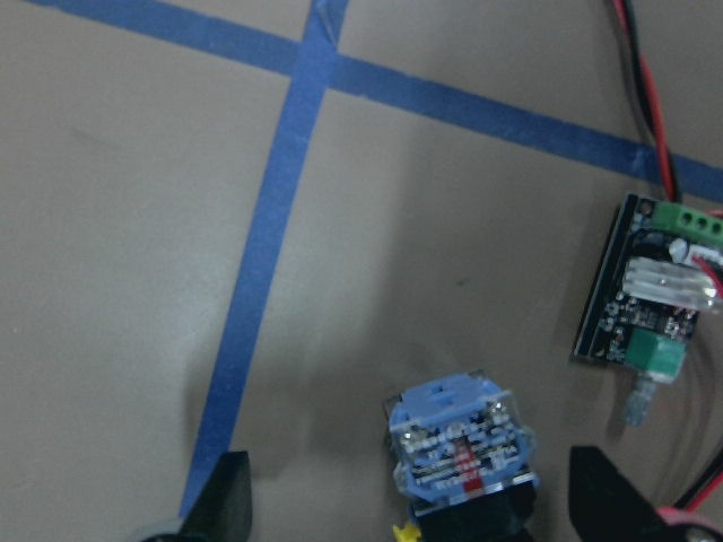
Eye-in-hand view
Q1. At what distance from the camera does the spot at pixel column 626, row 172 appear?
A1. Depth: 6.2 inches.

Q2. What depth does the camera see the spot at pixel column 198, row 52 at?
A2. 5.7 inches, roughly.

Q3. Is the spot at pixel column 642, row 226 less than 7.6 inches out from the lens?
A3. Yep.

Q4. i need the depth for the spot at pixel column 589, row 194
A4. Roughly 6.2 inches from the viewpoint.

